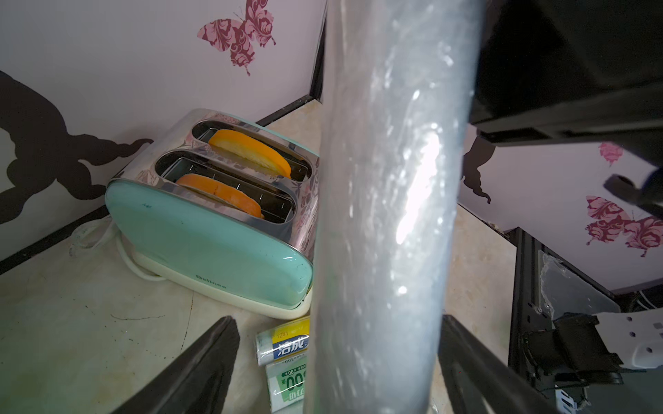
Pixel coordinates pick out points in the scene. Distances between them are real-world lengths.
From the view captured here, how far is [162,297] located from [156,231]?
0.14 m

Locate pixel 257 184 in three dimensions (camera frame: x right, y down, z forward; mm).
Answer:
(-87, -16, 263)

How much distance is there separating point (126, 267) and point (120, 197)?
0.18 metres

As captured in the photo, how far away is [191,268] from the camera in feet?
0.99

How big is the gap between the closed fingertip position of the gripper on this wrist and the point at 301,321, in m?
0.28

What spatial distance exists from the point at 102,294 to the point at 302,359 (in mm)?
286

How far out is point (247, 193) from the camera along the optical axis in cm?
25.4

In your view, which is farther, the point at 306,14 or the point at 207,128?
the point at 306,14

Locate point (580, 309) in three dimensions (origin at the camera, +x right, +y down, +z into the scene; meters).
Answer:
(0.602, 0.255, 0.564)

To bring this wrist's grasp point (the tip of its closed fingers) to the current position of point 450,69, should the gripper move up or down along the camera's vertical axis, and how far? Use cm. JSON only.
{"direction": "up", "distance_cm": 8.2}

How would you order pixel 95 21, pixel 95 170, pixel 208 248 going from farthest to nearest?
1. pixel 95 170
2. pixel 95 21
3. pixel 208 248

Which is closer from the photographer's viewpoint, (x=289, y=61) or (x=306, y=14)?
(x=306, y=14)

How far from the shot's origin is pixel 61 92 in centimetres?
28.8

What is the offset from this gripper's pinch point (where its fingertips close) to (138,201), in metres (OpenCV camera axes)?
(-0.189, -0.048, 0.127)

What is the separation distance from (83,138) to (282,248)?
13.71 inches

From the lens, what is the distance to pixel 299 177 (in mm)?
290

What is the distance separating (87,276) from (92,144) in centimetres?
18.0

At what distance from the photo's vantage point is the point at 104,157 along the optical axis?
36.9 centimetres

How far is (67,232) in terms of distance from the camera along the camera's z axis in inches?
13.89

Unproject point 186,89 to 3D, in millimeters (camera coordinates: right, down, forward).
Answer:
(-269, -186, 420)

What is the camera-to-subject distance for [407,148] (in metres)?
0.06

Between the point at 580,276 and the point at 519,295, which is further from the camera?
the point at 580,276

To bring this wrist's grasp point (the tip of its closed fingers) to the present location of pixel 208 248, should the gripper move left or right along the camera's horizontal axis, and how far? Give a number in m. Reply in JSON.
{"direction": "left", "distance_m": 0.136}

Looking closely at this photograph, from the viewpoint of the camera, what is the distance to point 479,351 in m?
0.07

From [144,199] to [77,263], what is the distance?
22.4cm

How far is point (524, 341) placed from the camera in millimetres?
462

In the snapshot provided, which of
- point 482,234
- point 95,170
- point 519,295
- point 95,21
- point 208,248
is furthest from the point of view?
point 482,234
